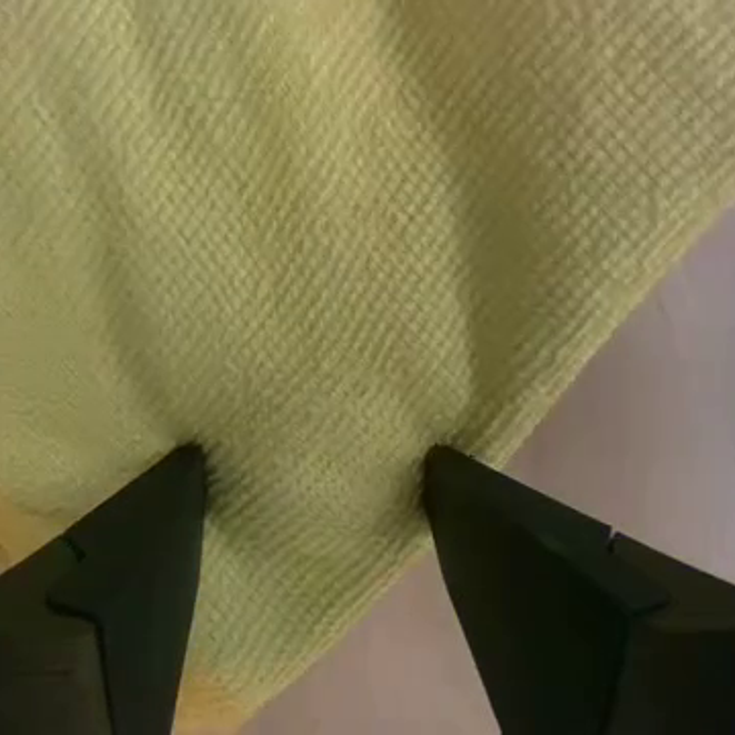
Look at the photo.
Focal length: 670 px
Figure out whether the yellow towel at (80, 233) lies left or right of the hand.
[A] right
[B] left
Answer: [B]
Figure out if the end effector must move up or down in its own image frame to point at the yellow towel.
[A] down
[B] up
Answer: [B]
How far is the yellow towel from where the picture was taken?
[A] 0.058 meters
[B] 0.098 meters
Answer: [B]
